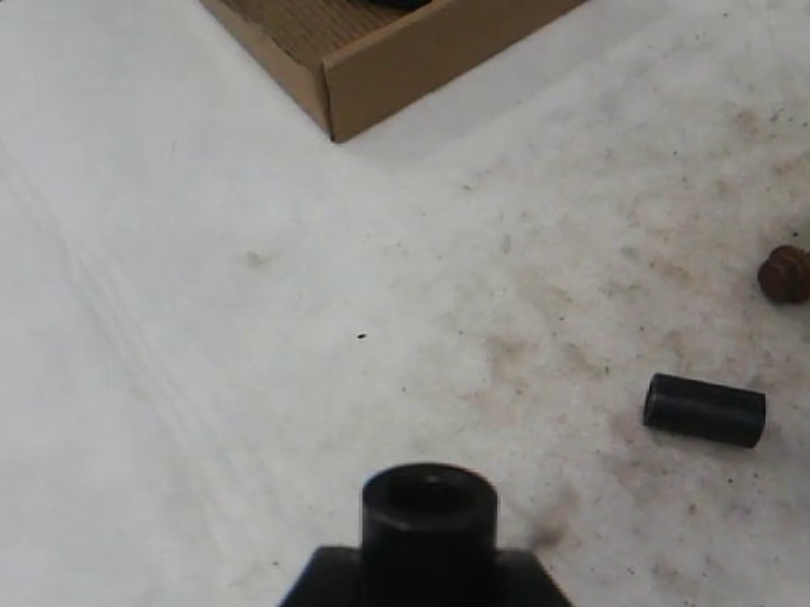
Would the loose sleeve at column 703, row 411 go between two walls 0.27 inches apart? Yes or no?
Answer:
no
